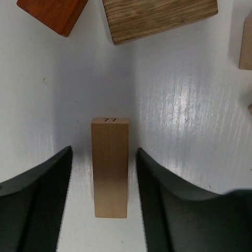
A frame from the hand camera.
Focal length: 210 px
For the long tan block located at (110, 168), what's the left/right correction for the gripper?
Answer:
right by 0.5 cm
